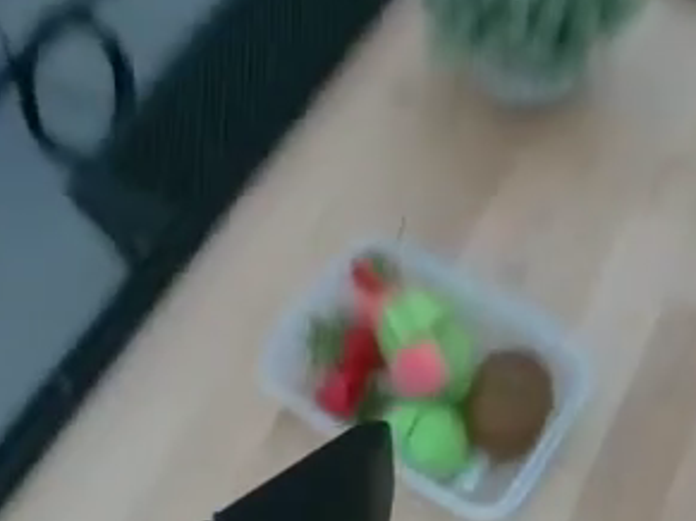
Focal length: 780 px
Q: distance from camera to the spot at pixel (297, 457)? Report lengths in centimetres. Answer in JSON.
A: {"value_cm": 46.9}
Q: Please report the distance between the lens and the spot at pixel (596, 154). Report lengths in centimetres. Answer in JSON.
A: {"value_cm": 54.8}
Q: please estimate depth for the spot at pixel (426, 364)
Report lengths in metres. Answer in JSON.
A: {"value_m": 0.421}
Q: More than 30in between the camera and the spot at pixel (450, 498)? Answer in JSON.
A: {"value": false}
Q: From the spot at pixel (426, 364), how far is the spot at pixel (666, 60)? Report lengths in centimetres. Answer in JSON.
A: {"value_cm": 33.6}
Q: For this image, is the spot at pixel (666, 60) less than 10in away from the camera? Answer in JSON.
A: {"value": false}
